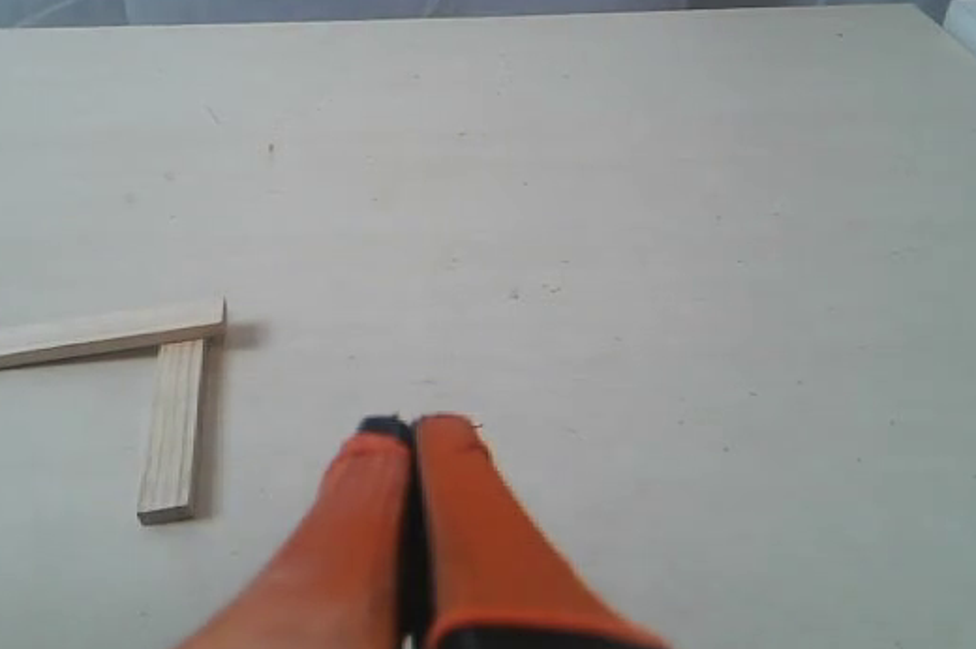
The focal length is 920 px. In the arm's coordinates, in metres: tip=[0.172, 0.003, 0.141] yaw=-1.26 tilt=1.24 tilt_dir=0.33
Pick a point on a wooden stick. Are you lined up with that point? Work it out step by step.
Wooden stick: pixel (124, 331)
Where the gripper would land if lowered straight down: below the image
Gap right in the image ≈ -0.129 m
Gap up in the image ≈ 0.202 m
Image right, in the arm's axes = (cos(yaw), sin(yaw)) = (cos(-1.26), sin(-1.26)) = (0.306, -0.952)
Image up, in the arm's axes = (-sin(yaw), cos(yaw)) = (0.952, 0.306)
Move = gap right × image right + gap up × image up = -0.129 × (0.306, -0.952) + 0.202 × (0.952, 0.306) = (0.153, 0.185) m
Target = tip + move = (0.172, 0.003) + (0.153, 0.185) = (0.325, 0.188) m
Length of the move = √(0.153² + 0.185²) = 0.240 m
Lined up (within 0.02 m)? 0.240 ≥ 0.02, so no
